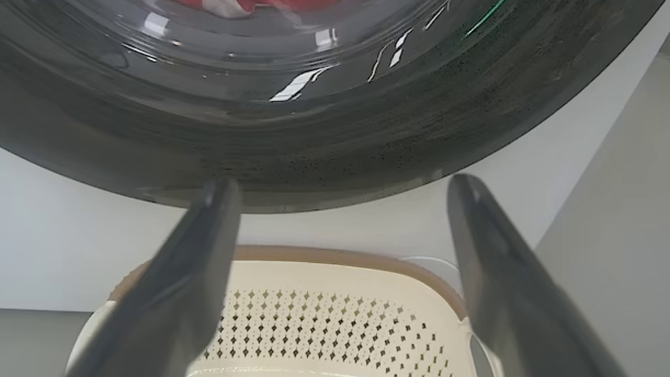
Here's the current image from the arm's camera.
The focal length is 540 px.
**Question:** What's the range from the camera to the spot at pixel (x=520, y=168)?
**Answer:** About 0.399 meters

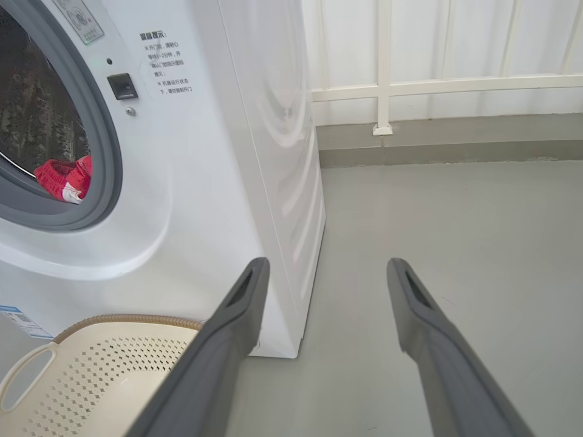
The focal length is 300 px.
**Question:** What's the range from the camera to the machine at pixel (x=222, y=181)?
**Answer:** About 0.309 meters

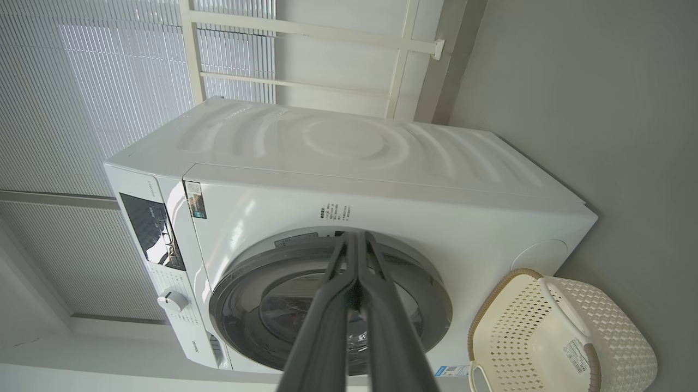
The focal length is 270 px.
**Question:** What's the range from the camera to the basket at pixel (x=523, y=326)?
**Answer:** About 0.574 meters

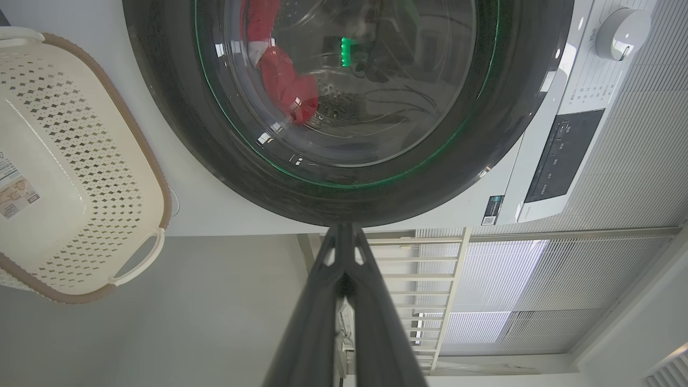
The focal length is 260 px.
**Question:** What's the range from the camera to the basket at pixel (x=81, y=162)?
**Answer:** About 0.395 meters

